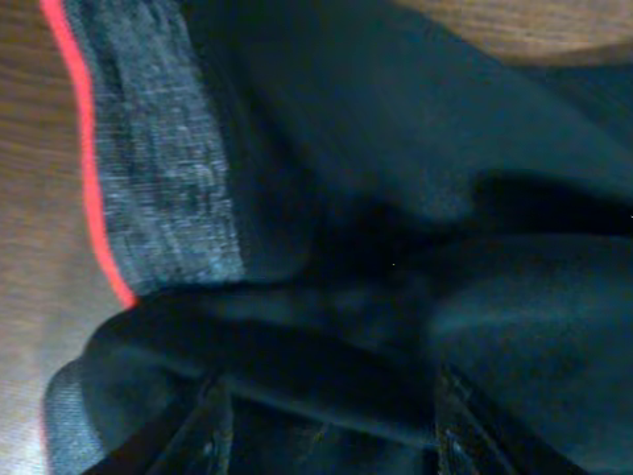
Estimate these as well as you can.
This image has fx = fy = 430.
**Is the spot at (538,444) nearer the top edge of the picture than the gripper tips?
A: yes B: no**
B

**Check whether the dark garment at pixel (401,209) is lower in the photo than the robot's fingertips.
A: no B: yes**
A

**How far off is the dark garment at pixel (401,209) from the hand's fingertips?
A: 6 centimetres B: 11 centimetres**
A

